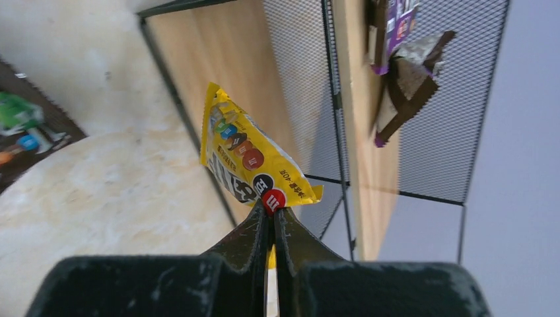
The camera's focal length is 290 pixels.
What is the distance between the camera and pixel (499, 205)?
Looks like 43.5 cm.

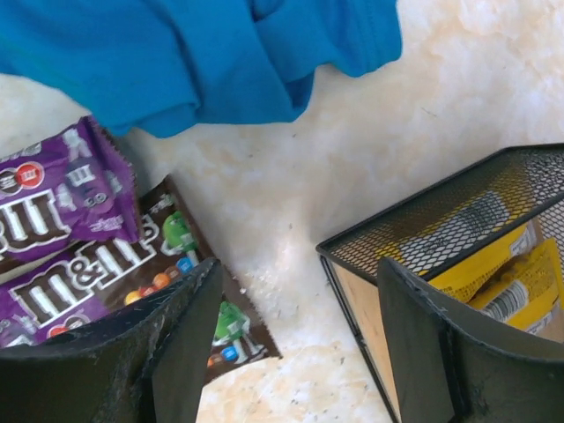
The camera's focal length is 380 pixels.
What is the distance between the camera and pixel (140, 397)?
Looks like 7.8 cm.

